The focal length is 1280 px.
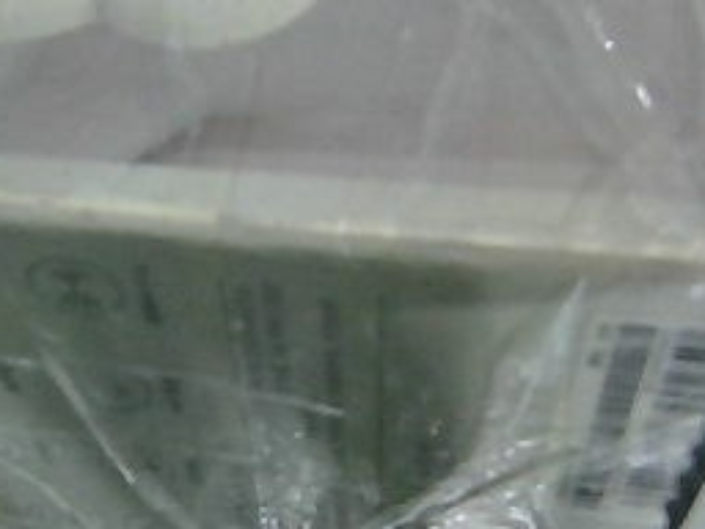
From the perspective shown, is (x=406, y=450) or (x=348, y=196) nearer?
(x=348, y=196)

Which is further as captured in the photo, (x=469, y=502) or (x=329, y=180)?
(x=469, y=502)

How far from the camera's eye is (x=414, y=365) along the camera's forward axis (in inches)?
5.18

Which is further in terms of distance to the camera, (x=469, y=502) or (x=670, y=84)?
(x=469, y=502)

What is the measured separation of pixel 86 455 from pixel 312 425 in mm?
34

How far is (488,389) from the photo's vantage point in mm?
134

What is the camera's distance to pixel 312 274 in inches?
4.81

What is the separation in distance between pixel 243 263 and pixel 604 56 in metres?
0.04

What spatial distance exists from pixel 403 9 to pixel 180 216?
0.04 metres

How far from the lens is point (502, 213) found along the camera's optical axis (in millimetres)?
121

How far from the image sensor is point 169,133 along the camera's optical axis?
127mm

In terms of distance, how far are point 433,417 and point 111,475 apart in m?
0.05

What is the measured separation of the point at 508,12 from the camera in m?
0.14

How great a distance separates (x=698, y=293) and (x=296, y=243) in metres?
0.04

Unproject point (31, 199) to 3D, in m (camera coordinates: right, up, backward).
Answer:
(-0.031, 0.006, -0.122)

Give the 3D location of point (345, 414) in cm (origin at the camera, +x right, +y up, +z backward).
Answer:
(-0.1, -1.7, -14.2)

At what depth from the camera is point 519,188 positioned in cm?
12.2

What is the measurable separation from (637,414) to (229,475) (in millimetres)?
52

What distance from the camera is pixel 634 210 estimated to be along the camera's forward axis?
0.12 meters

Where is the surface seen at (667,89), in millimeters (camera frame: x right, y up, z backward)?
(31, 17, -132)

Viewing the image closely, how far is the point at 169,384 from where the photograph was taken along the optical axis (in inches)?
5.61
